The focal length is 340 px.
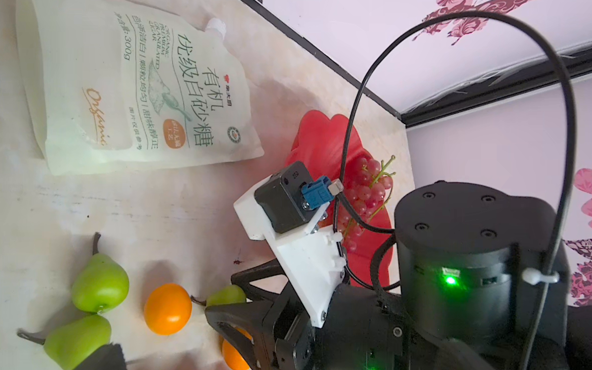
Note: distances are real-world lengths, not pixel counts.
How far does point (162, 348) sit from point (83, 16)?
0.229m

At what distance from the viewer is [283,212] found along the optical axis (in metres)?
0.202

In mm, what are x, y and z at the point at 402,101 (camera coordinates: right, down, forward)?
(258, -193, 828)

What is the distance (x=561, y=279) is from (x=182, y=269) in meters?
0.243

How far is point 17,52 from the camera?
0.202 meters

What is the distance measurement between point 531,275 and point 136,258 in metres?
0.240

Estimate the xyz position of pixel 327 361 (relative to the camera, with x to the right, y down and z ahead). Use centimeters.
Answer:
(2.0, 10.7, 22.2)

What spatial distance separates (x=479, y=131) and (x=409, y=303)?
733 mm

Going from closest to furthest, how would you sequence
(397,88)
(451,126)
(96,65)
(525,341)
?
(525,341) < (96,65) < (397,88) < (451,126)

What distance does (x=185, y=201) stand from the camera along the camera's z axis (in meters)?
0.287

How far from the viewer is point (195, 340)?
10.79 inches

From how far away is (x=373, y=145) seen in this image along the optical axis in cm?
64.3

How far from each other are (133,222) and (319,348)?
0.159 metres

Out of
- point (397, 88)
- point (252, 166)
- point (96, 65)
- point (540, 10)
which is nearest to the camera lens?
point (96, 65)

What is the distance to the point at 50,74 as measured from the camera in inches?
7.54

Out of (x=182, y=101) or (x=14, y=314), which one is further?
(x=182, y=101)

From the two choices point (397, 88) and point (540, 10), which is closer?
point (540, 10)

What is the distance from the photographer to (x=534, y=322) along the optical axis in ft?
0.524

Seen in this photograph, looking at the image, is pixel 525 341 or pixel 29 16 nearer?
pixel 525 341

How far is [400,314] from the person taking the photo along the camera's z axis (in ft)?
0.683

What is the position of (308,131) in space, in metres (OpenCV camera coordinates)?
(0.014, -0.060, 0.393)

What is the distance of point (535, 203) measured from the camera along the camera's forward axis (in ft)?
0.555

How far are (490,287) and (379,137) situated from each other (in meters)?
0.548
